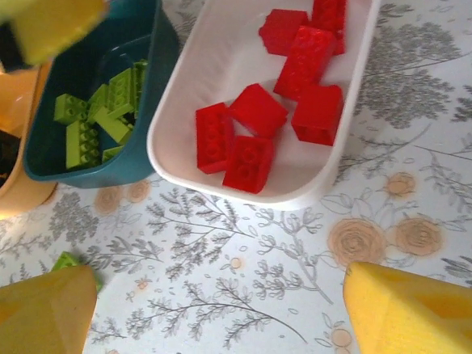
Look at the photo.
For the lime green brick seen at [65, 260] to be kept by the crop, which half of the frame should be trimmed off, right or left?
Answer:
Right
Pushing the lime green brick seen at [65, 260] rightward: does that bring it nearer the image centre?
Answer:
Yes
